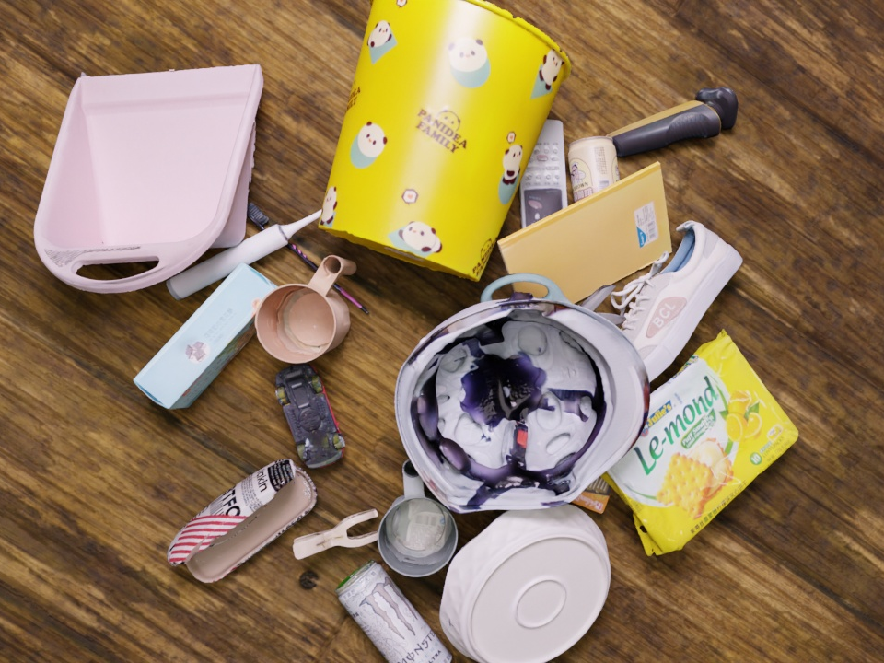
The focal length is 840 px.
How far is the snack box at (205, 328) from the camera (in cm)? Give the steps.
Opposite edges: (265, 276), (152, 401)
Physical size ≈ 18.6 cm
Size in pixels = √((265 − 152)² + (401 − 276)²) = 169 px
Depth = focal length × physical size / size in pixels = 840 × 18.6 / 169 = 92.4 cm
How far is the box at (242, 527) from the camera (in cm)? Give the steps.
Opposite edges: (173, 565), (301, 467)
Physical size ≈ 17.9 cm
Size in pixels = √((301 − 173)² + (565 − 467)²) = 161 px
Depth = focal length × physical size / size in pixels = 840 × 17.9 / 161 = 93.4 cm
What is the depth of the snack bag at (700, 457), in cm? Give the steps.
Opposite edges: (627, 505), (762, 381)
Physical size ≈ 21.6 cm
Size in pixels = √((762 − 627)² + (505 − 381)²) = 183 px
Depth = focal length × physical size / size in pixels = 840 × 21.6 / 183 = 99.1 cm
